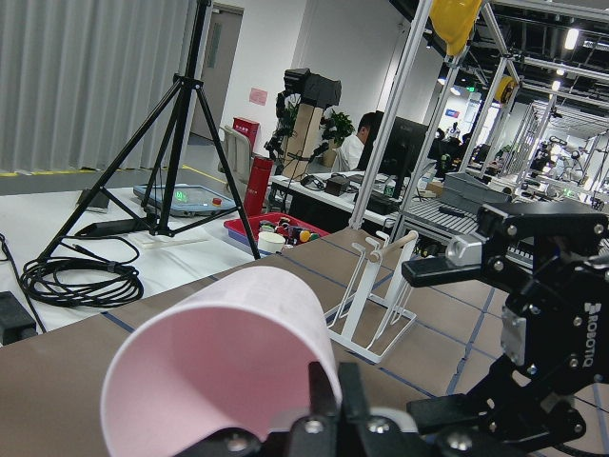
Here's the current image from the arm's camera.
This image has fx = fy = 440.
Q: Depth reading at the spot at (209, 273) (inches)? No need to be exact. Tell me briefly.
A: That's 41 inches.
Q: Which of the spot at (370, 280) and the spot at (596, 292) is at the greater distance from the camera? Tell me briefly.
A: The spot at (370, 280) is the farther one.
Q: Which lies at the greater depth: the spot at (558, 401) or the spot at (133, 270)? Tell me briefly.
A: The spot at (133, 270) is further.
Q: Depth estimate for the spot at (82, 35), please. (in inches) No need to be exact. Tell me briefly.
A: Estimated at 137 inches.
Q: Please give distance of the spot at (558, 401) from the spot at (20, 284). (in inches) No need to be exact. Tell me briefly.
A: About 33 inches.
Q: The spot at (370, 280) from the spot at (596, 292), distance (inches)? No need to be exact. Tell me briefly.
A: Just about 20 inches.
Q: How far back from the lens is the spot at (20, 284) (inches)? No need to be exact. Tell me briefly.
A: 31 inches or so.
